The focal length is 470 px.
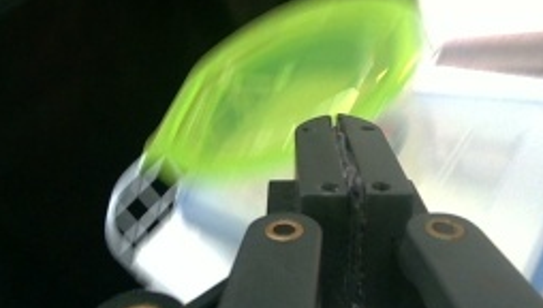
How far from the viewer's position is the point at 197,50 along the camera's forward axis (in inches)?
54.98

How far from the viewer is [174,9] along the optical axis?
1.32 m

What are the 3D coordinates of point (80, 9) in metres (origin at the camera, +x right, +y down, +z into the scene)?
(-0.474, -0.360, 1.157)

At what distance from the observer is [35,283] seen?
1240 millimetres

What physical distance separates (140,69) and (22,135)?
13.26 inches

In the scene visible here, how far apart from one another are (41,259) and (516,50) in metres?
1.63

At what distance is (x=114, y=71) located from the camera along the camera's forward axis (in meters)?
1.25

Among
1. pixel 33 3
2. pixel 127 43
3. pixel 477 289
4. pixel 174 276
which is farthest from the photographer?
pixel 127 43

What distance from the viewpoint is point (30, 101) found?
1.14 metres

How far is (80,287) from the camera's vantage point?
1.31 m

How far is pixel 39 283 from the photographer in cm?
124.7

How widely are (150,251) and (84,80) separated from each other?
96.8cm

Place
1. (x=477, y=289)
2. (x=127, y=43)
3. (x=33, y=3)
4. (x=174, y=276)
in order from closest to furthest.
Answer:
(x=477, y=289) → (x=174, y=276) → (x=33, y=3) → (x=127, y=43)

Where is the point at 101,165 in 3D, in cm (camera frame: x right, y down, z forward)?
(-45.7, 3.0, 128.2)

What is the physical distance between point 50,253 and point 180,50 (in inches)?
25.66

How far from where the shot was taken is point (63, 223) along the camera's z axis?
4.114ft

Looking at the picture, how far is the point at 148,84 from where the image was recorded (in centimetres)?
131.5

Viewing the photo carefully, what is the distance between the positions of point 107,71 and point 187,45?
0.25 m

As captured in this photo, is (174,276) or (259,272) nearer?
(259,272)

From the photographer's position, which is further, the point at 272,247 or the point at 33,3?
the point at 33,3

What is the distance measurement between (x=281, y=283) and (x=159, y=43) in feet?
4.38

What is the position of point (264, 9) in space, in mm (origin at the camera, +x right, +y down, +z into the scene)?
(-24, -483, 1529)

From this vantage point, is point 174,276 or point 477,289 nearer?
point 477,289
